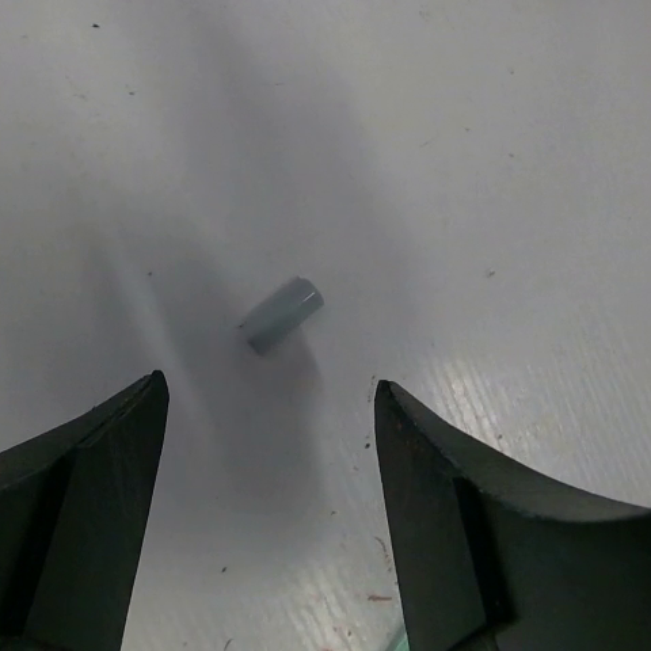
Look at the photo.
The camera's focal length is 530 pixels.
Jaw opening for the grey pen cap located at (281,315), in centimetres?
1.5 centimetres
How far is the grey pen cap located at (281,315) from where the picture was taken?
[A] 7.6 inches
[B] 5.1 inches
A
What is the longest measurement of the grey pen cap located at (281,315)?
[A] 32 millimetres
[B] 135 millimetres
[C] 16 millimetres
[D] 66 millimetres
A
